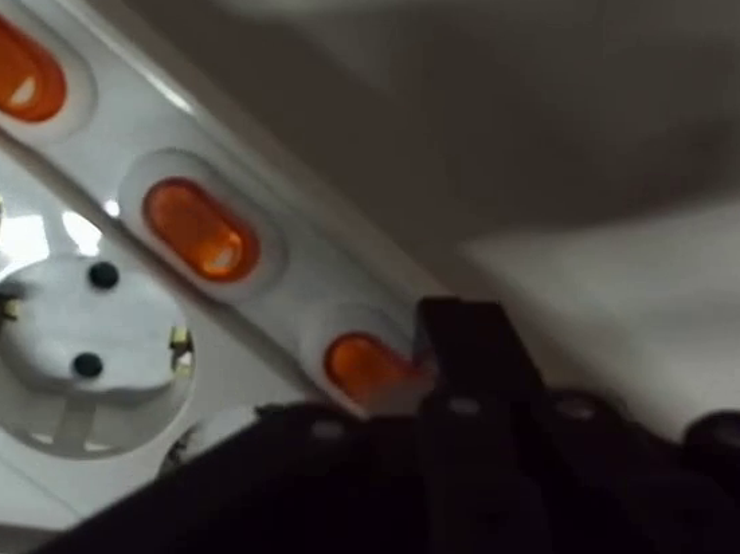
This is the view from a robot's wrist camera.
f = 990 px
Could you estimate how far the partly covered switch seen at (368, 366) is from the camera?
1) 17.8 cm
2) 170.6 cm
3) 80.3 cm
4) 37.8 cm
1

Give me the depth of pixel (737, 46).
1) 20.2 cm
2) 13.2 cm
1

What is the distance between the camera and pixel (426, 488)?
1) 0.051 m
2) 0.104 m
2

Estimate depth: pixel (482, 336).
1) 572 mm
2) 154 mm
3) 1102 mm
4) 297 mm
2

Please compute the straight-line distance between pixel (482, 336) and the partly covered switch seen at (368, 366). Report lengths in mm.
30 mm

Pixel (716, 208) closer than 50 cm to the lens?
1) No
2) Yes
2

